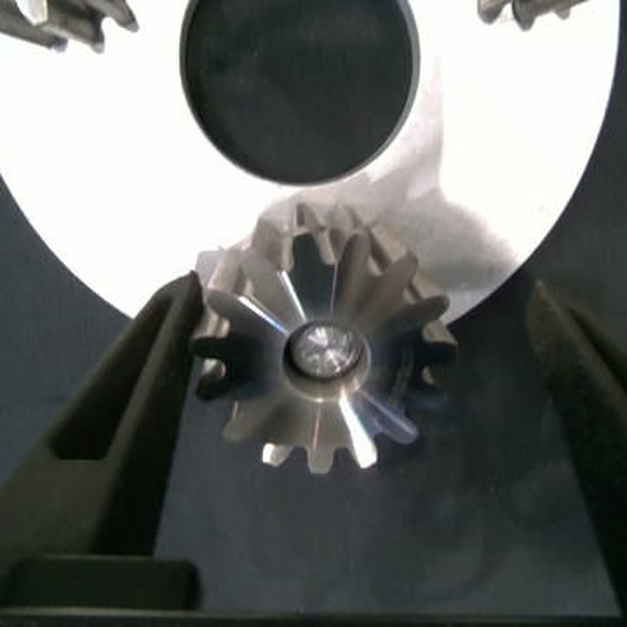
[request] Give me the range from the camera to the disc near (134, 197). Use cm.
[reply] 12.8
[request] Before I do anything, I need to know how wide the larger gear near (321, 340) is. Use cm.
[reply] 4.7
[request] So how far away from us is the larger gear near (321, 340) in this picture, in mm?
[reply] 107
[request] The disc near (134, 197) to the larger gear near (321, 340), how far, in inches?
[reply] 2.2
